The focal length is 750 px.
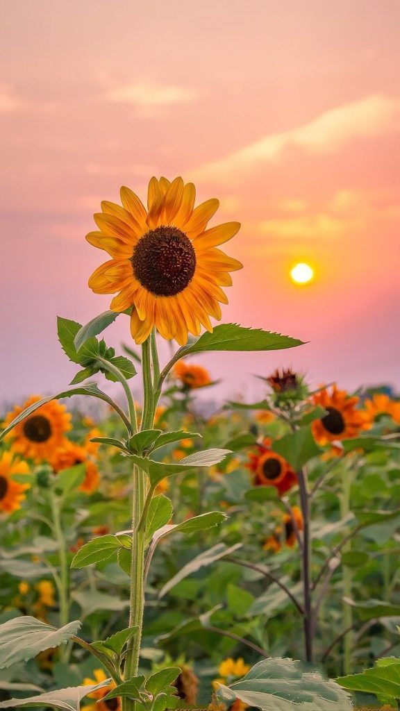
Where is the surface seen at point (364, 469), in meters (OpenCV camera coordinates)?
(0.79, 0.55, 3.60)

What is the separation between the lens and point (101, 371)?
0.92 metres

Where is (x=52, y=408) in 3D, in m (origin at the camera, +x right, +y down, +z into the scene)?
(-0.49, 0.18, 2.50)

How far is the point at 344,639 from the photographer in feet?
6.84

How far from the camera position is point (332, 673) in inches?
81.1

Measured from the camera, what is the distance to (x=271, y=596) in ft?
5.83

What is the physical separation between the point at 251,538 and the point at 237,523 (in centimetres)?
28

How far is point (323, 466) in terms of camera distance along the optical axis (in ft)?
9.14

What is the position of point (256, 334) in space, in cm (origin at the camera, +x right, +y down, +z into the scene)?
(6, -2, 82)

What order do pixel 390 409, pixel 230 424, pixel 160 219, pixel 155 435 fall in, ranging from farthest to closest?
pixel 230 424
pixel 390 409
pixel 160 219
pixel 155 435

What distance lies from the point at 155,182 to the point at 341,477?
1687 mm

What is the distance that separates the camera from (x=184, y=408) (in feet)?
9.15

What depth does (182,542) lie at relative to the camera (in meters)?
2.82

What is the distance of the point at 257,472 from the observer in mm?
2291

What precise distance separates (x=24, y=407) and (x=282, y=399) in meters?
1.02

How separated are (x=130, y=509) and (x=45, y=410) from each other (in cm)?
43

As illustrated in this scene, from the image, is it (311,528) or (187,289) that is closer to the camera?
(187,289)

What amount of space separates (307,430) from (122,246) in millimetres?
668

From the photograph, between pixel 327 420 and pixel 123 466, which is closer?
pixel 327 420

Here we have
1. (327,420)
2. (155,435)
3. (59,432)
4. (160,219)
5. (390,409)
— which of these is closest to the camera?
(155,435)

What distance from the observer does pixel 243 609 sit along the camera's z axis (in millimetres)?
1907

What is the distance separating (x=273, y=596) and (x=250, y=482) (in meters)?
0.60
